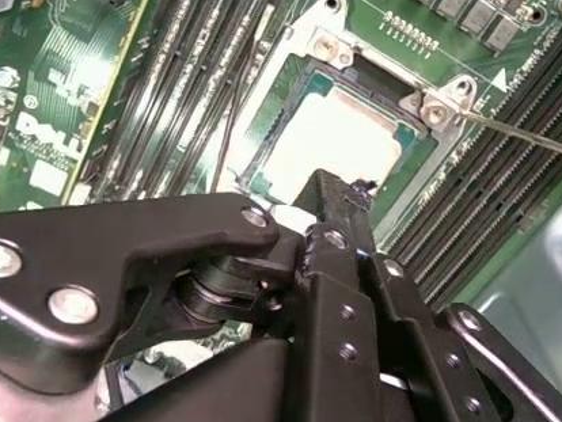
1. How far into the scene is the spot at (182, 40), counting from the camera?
I'd say 19.3 centimetres.
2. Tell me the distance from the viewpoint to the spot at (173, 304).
Close to 10.9 centimetres.
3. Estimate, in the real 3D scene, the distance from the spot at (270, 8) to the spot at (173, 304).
approx 12.0 centimetres
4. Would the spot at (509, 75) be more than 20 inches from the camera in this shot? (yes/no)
no
